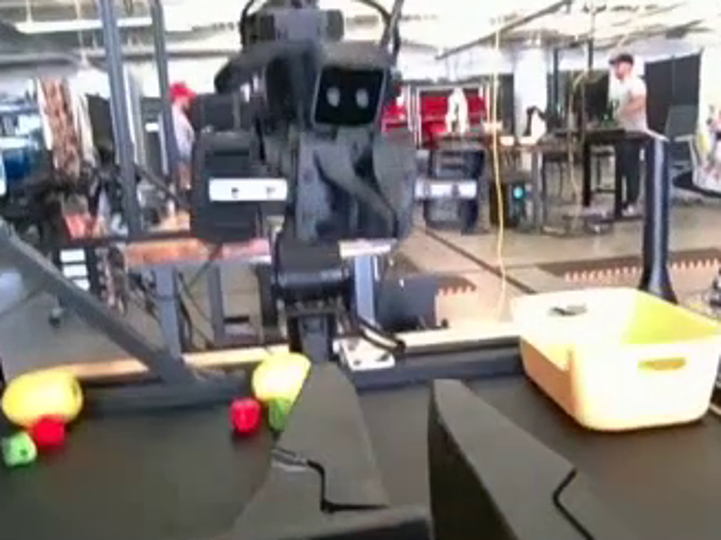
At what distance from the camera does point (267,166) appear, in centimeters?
about 43.3 cm
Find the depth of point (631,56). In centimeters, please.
about 461.6 cm
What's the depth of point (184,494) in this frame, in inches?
about 21.6 in
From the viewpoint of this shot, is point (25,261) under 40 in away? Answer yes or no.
yes
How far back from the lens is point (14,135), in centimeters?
about 434.7 cm
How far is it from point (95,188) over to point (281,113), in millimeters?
about 2244 mm
